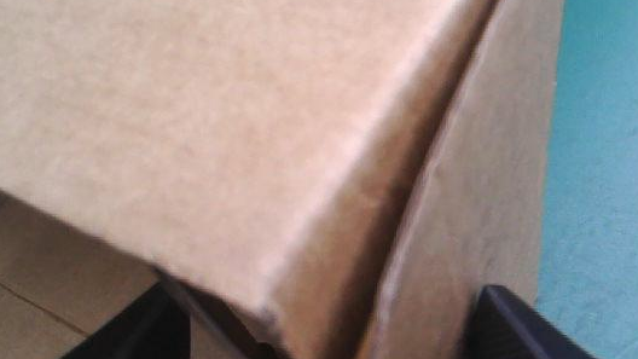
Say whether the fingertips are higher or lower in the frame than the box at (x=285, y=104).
lower
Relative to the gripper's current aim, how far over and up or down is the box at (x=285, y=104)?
0.2 in left, then 2.2 in up
